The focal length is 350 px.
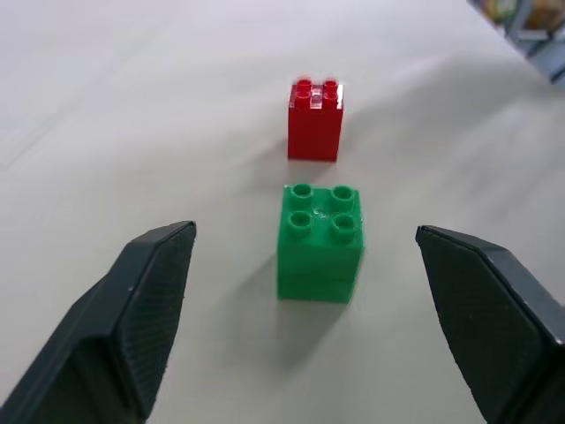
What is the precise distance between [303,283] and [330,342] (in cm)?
2.5

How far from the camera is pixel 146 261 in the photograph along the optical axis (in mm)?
70

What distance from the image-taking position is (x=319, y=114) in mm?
202

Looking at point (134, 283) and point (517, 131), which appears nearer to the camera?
point (134, 283)

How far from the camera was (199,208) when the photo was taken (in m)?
0.193

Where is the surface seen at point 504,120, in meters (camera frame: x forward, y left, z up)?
(0.258, -0.167, 0.070)

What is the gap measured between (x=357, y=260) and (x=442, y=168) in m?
0.124

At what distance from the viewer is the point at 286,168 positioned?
221 millimetres

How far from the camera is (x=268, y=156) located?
0.755ft

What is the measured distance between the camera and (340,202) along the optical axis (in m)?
0.135

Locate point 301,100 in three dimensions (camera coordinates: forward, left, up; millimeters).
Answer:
(202, -11, 66)

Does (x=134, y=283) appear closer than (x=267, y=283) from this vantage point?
Yes

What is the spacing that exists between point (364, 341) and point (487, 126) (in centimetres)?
20.1

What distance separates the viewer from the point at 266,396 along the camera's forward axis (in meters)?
0.120

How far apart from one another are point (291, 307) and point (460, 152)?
0.162 m

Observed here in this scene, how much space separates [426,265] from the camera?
9.9cm

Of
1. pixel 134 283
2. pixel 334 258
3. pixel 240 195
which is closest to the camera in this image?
pixel 134 283

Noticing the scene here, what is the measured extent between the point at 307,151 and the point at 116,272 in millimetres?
167

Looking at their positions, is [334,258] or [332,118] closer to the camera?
[334,258]

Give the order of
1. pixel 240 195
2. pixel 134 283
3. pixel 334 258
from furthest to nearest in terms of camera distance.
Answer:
1. pixel 240 195
2. pixel 334 258
3. pixel 134 283

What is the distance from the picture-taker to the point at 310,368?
128mm

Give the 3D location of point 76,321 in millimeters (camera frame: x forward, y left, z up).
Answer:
(59, 35, -19)

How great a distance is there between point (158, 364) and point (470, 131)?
0.255 m
